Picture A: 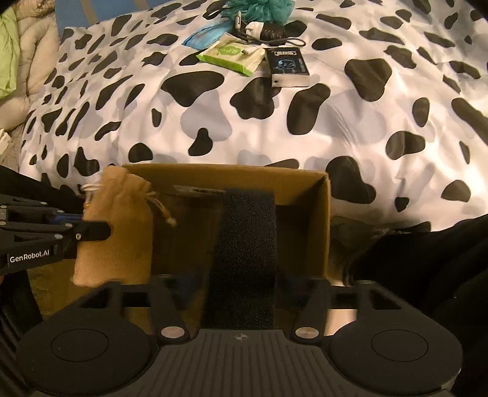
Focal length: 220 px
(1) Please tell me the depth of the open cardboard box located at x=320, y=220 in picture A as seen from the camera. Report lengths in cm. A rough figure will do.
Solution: 21
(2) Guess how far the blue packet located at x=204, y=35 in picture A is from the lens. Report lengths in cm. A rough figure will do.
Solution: 34
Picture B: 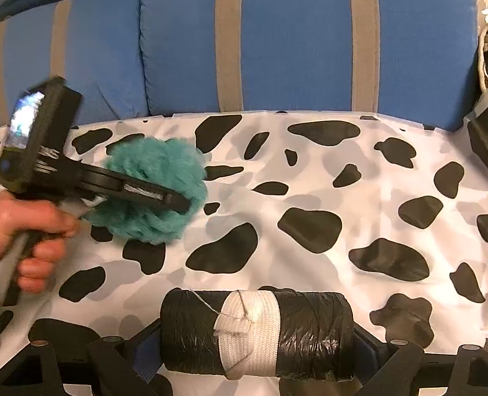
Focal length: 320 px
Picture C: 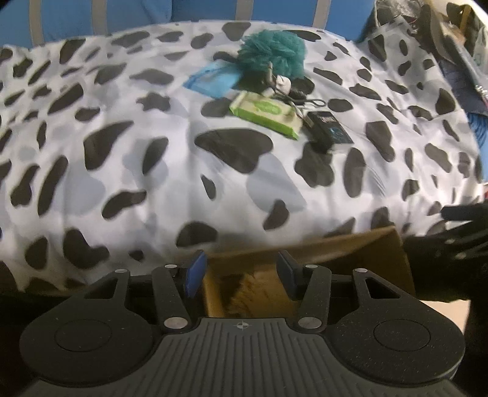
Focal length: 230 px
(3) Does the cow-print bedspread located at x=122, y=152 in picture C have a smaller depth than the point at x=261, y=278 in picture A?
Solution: No
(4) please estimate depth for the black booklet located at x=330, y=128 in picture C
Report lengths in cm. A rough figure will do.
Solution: 30
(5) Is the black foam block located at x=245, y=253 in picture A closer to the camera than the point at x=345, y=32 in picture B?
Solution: Yes
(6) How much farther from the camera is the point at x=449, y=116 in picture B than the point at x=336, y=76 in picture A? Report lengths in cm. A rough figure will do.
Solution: 20
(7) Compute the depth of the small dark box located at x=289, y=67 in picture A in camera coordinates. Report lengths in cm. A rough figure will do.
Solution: 24
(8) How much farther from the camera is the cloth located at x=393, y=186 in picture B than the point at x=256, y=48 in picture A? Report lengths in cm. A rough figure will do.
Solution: 9
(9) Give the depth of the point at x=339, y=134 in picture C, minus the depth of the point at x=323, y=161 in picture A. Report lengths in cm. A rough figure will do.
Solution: 5
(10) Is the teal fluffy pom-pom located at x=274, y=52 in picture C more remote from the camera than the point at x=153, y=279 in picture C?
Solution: Yes
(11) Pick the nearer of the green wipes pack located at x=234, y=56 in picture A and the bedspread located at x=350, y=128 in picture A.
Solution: bedspread
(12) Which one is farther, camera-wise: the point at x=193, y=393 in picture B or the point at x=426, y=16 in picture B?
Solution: point at x=426, y=16 in picture B
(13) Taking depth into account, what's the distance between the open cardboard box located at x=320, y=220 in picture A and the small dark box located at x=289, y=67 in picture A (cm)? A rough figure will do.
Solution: 19
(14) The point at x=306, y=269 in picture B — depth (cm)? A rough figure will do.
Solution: 30
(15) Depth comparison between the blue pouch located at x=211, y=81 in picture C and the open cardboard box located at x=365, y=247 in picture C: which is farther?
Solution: blue pouch
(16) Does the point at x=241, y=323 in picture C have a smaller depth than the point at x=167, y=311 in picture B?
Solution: Yes
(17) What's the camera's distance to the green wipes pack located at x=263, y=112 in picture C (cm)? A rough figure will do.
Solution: 31
